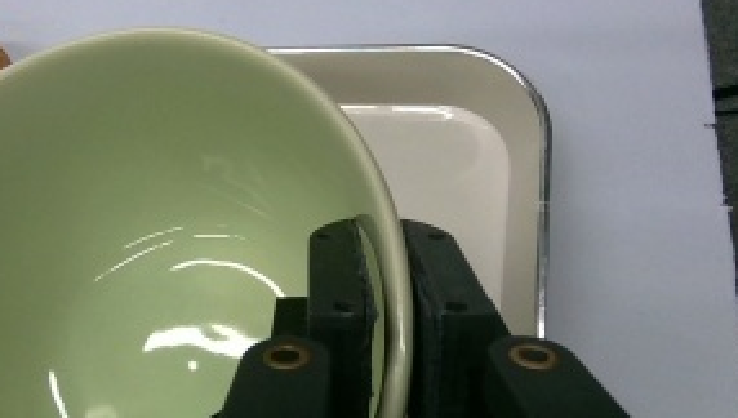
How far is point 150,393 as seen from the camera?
0.135m

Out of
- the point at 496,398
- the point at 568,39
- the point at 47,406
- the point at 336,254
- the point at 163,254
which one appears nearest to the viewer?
the point at 496,398

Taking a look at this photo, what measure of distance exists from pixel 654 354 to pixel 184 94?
120mm

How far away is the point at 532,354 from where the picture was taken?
72 mm

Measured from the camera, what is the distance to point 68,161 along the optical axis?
0.124 metres

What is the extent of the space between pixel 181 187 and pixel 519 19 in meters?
0.118

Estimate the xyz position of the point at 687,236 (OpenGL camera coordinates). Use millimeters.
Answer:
(79, -7, -144)

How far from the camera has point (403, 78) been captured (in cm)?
16.6

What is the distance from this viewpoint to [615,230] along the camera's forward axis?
14.8 centimetres

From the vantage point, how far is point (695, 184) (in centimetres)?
15.0

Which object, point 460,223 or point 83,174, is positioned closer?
point 83,174

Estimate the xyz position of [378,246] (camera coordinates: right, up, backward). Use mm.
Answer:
(1, -6, -90)

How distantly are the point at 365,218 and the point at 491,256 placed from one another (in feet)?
0.200

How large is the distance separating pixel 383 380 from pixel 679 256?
0.098 meters

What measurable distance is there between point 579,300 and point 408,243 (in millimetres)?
64

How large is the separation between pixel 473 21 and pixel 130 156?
0.116 metres

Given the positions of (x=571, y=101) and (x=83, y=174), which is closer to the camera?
(x=83, y=174)

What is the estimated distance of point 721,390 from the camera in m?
0.127

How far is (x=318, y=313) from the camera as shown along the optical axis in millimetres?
75

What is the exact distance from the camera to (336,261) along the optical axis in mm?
88

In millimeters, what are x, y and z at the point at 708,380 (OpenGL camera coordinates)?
(76, -39, -128)

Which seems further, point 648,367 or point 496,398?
point 648,367

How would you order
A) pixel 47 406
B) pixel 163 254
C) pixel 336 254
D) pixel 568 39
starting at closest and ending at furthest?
pixel 336 254
pixel 47 406
pixel 163 254
pixel 568 39
